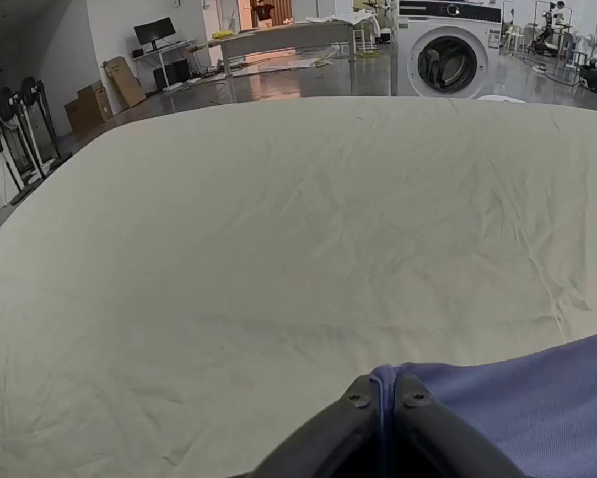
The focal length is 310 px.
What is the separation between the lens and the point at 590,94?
8.503 feet

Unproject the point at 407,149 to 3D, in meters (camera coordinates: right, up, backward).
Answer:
(0.151, 0.131, -0.417)

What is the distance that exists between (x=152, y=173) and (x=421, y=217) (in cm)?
44.4

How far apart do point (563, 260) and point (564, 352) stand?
0.125 m

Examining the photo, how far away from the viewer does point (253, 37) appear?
143.7cm

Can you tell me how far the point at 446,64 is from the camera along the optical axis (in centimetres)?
156.2

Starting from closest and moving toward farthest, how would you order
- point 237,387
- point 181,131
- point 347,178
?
point 237,387
point 347,178
point 181,131

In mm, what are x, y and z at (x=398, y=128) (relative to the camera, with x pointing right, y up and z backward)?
(159, 187, -480)

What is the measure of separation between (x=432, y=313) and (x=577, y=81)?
544.0 centimetres

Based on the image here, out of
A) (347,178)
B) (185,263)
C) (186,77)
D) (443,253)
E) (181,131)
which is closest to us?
(443,253)

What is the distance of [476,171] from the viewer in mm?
345

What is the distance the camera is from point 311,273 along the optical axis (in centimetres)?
26.8

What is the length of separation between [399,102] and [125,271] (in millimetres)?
573

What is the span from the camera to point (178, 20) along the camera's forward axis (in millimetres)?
4870

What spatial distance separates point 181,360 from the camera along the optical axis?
0.225m

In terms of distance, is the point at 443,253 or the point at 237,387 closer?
the point at 237,387

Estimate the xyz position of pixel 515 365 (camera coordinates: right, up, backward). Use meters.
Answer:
(0.120, -0.075, -0.138)

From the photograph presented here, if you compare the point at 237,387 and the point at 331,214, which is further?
the point at 331,214

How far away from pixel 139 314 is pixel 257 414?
15.4 centimetres

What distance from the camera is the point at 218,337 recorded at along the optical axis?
235 millimetres

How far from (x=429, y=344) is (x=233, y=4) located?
23.237 ft

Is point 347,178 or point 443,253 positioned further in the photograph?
point 347,178

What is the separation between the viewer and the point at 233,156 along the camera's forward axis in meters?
0.487
